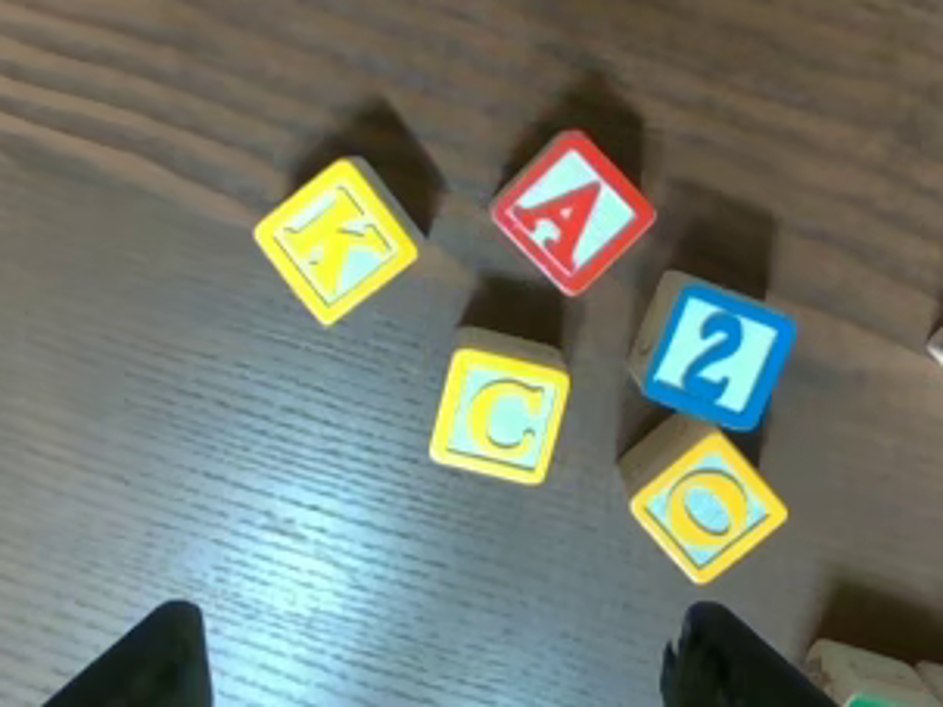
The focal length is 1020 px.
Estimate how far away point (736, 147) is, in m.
0.267
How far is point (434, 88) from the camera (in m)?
0.268
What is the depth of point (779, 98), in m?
0.264
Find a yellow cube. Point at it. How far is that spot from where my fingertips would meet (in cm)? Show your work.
Where the fingertips would meet: pixel (420, 661), depth ≈ 9.5 cm
Yellow cube: pixel (337, 238), depth ≈ 24.5 cm
Ahead = object depth - fingertip depth = 24.5 - 9.5 = 15.0 cm
Right of the fingertips ≈ -2.2 cm
Down from the fingertips ≈ -4.9 cm
Straight-line distance = √(ahead² + right² + down²) = √(15.0² + (-2.2)² + (-4.9)²) = 15.9 cm
